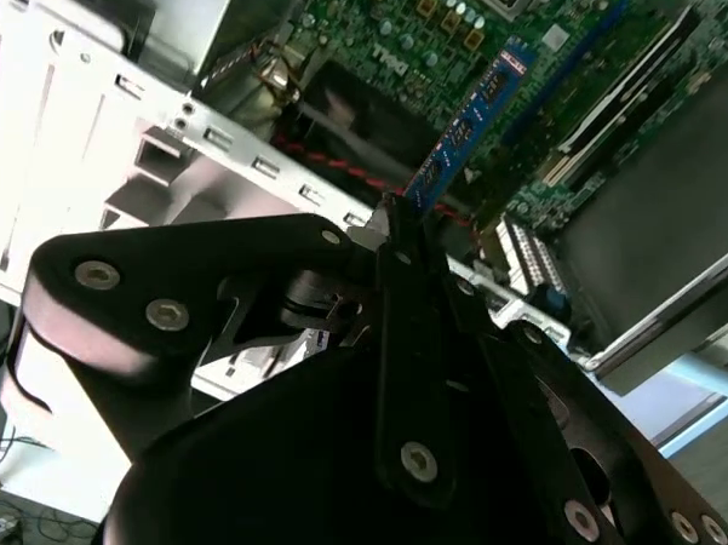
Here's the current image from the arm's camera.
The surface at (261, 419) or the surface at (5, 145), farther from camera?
the surface at (5, 145)

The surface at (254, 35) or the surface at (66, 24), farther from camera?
the surface at (254, 35)

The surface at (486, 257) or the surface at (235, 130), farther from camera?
the surface at (486, 257)

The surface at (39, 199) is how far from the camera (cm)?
41.3 cm

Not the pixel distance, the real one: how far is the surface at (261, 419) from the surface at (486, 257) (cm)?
22.6 cm

